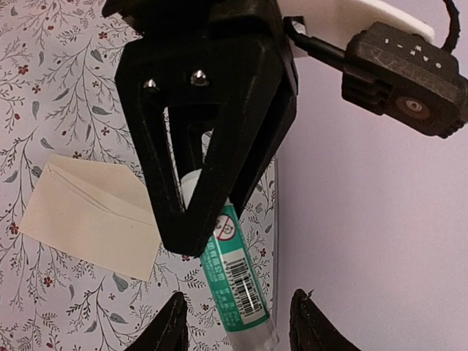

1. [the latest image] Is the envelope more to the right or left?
Left.
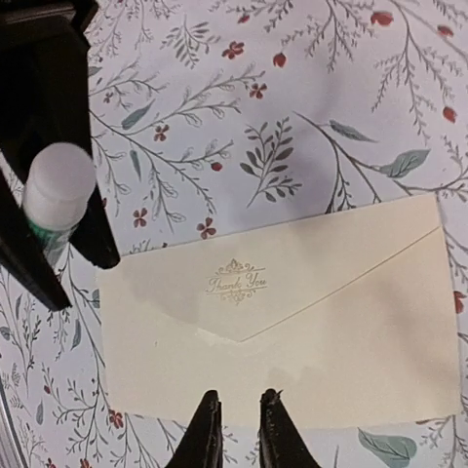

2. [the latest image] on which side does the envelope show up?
Right.
